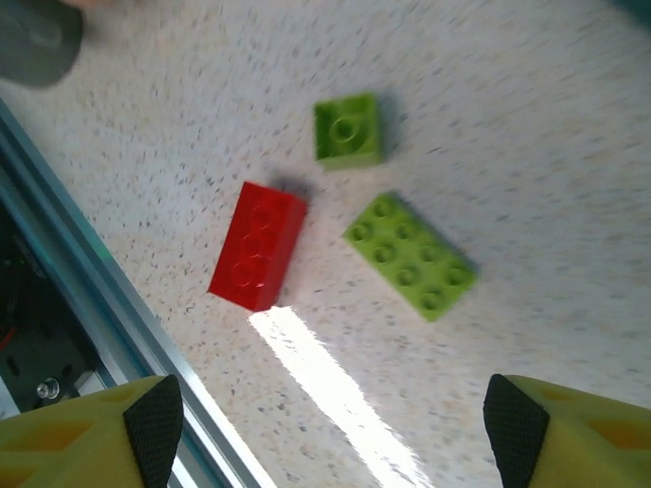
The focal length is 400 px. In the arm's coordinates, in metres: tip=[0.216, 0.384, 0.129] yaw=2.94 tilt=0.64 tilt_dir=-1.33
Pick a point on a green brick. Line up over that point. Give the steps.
Green brick: at (419, 263)
Going straight down, the gripper lands at: (401, 340)
Gap right in the image ≈ 0.011 m
Gap up in the image ≈ 0.038 m
Image right, in the arm's axes = (cos(yaw), sin(yaw)) = (cos(2.94), sin(2.94)) = (-0.980, 0.200)
Image up, in the arm's axes = (-sin(yaw), cos(yaw)) = (-0.200, -0.980)
Move = gap right × image right + gap up × image up = 0.011 × (-0.980, 0.200) + 0.038 × (-0.200, -0.980) = (-0.018, -0.035) m
Goal = tip + move = (0.216, 0.384) + (-0.018, -0.035) = (0.198, 0.349) m
Distance to move = √((-0.018)² + (-0.035)²) = 0.039 m
Lined up to begin with (within 0.02 m)? 0.039 ≥ 0.02, so no
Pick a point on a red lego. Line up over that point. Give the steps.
Red lego: at (268, 218)
Going straight down, the gripper lands at: (401, 340)
Gap right in the image ≈ -0.064 m
Gap up in the image ≈ 0.063 m
Image right, in the arm's axes = (cos(yaw), sin(yaw)) = (cos(2.94), sin(2.94)) = (-0.980, 0.200)
Image up, in the arm's axes = (-sin(yaw), cos(yaw)) = (-0.200, -0.980)
Move = gap right × image right + gap up × image up = -0.064 × (-0.980, 0.200) + 0.063 × (-0.200, -0.980) = (0.050, -0.075) m
Goal = tip + move = (0.216, 0.384) + (0.050, -0.075) = (0.266, 0.309) m
Distance to move = √(0.050² + (-0.075)²) = 0.090 m
Lined up to begin with (within 0.02 m)? 0.090 ≥ 0.02, so no
